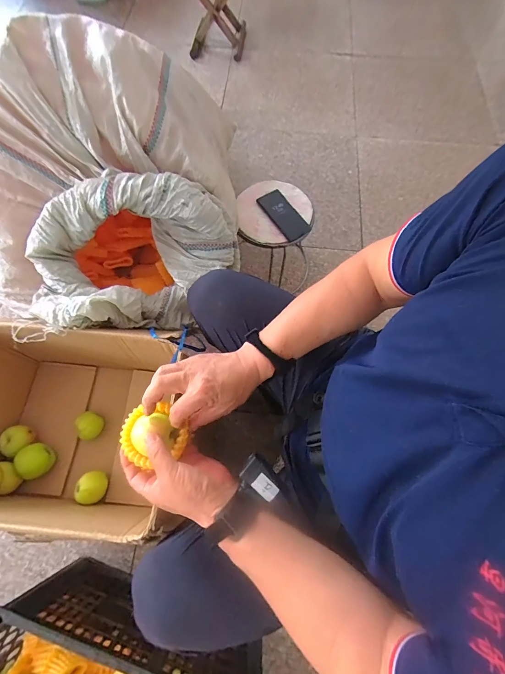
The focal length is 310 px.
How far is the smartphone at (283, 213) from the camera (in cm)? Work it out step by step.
Edges: (266, 193), (303, 237)
Physical span across the view ≈ 15.8 cm
Apparent span = sqrt((303 - 266)^2 + (237 - 193)^2) = 57 px
Distance from the camera = focal length * physical span / apparent span = 310 * 15.8 / 57 = 85.9 cm
